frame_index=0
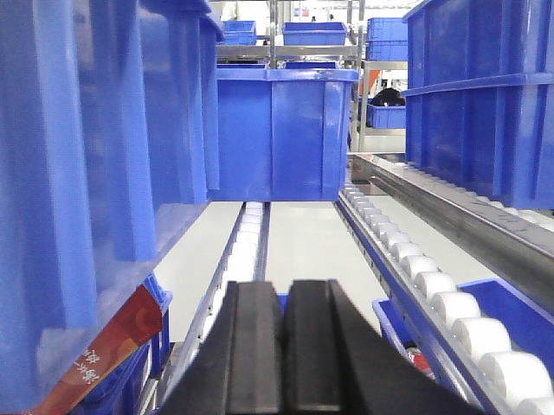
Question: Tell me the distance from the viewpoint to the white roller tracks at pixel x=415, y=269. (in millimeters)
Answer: about 383 mm

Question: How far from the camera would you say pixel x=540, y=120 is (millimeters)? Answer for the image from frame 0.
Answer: about 545 mm

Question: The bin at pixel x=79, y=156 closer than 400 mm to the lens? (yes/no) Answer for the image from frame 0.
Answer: yes

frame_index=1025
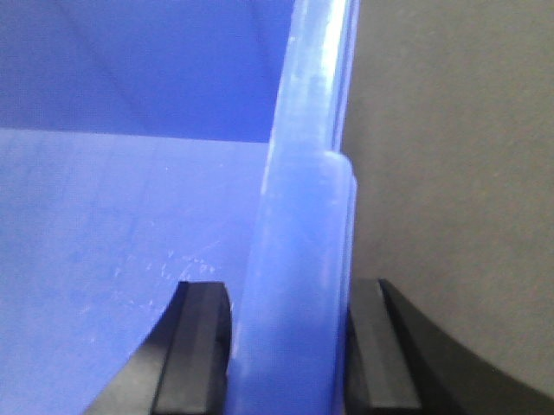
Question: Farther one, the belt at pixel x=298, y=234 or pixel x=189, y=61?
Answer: pixel x=189, y=61

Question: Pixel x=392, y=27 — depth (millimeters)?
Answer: about 609 mm

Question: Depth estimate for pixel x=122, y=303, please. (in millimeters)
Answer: about 272 mm

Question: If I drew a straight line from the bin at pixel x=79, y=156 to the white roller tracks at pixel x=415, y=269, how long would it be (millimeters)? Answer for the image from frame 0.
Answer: about 307 mm

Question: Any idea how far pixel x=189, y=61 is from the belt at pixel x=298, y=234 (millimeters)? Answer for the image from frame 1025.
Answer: about 171 mm

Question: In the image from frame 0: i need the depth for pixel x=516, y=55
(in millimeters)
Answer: about 544 mm

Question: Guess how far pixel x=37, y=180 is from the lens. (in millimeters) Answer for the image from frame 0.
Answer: about 157 mm

